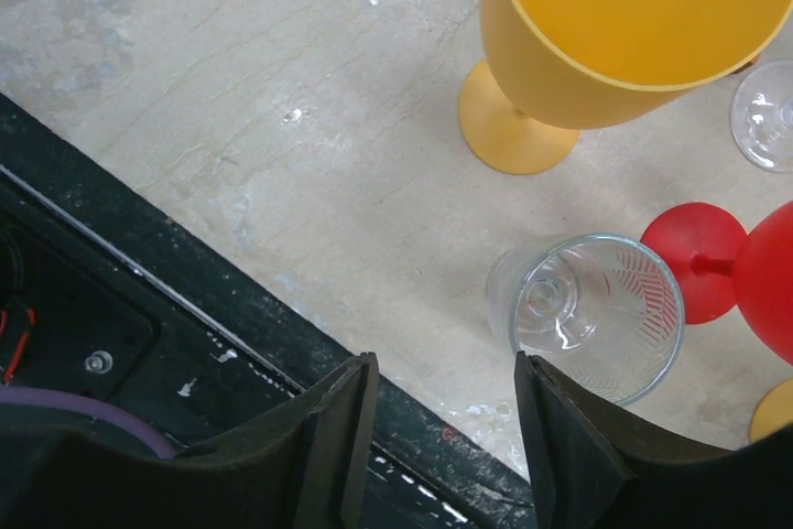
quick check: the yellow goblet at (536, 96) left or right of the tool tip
right

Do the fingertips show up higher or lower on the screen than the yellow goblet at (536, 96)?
lower

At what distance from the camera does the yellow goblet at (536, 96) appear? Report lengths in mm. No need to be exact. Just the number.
155

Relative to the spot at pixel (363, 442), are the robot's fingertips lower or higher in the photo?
higher

